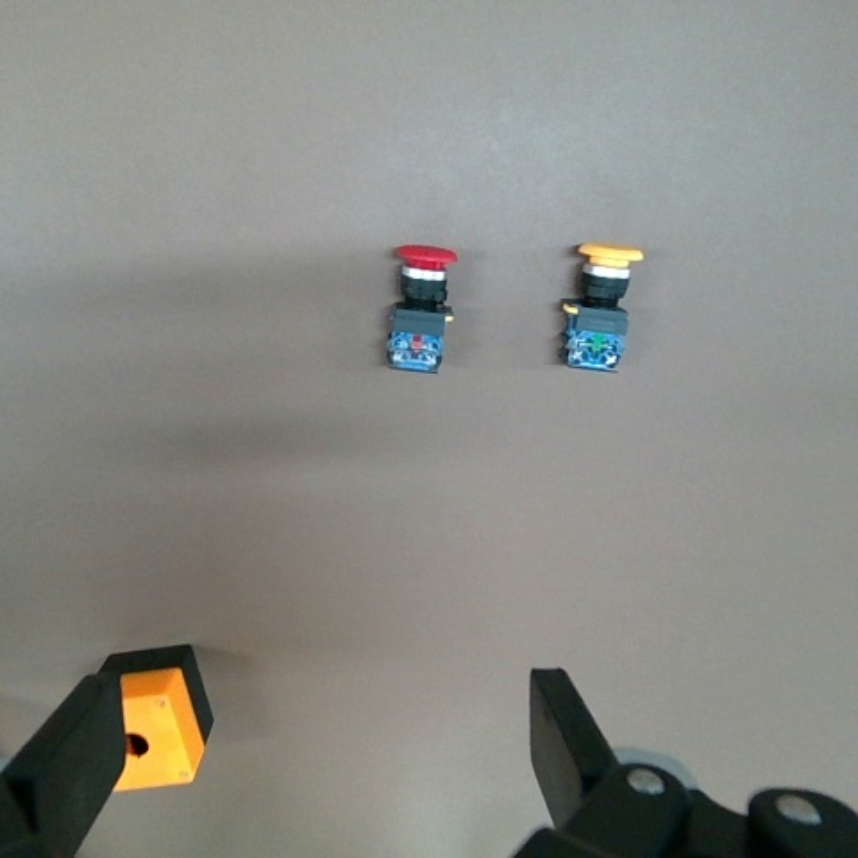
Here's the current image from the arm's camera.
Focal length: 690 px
[INFO] the red button seen at (x=420, y=310) sideways distance from gripper: 44mm to the right
[INFO] the red button seen at (x=420, y=310) z-depth: 438mm
